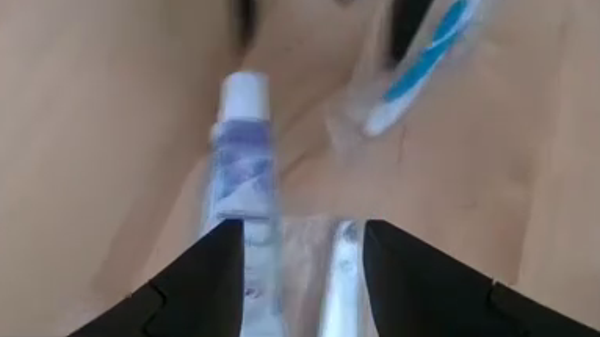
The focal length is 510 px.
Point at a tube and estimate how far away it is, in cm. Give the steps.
Pixel: (243, 177)
Edge pixels: (203, 217), (278, 214)
Apparent span = √((278 − 203)² + (217 − 214)²) = 75 px
Actual span ≈ 2.7 cm
Distance = focal length × actual span ÷ apparent span = 510 × 2.7 ÷ 75 = 18.4 cm
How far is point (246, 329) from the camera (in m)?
0.169
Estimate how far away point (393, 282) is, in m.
0.087
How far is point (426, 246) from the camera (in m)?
0.090
